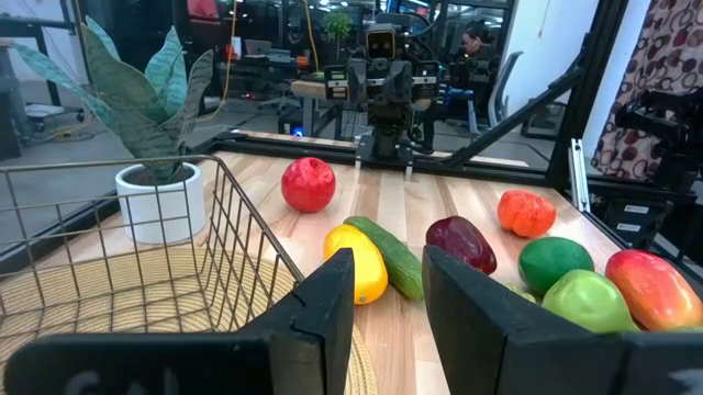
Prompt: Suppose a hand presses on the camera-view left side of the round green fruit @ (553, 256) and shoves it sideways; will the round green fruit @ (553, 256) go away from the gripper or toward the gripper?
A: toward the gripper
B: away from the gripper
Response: B

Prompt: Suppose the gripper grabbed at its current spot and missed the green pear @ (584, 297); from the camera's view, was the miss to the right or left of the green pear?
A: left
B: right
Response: A

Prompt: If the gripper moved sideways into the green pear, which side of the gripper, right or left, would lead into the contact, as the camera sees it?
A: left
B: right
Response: B

